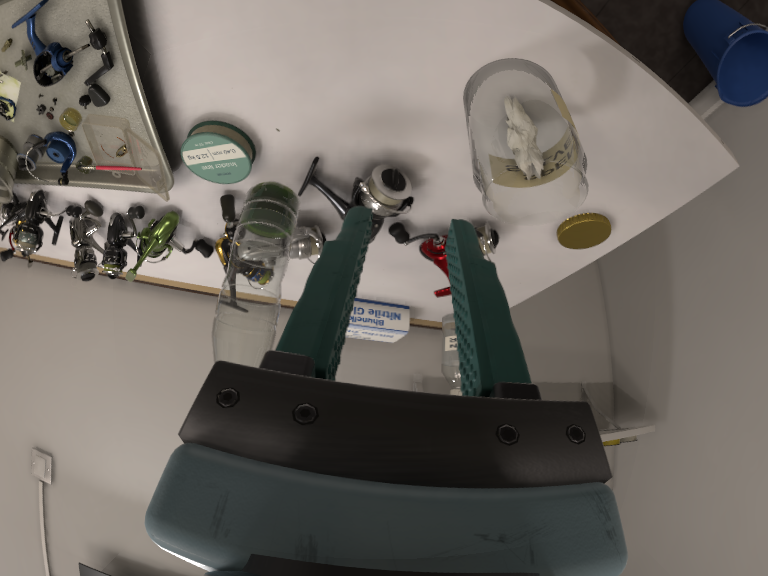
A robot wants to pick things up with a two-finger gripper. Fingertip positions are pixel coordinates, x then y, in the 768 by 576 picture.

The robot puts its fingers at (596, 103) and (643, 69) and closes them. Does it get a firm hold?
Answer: No

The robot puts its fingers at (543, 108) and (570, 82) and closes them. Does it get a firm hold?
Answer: Yes

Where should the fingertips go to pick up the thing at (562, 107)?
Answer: [[546, 104], [569, 87]]

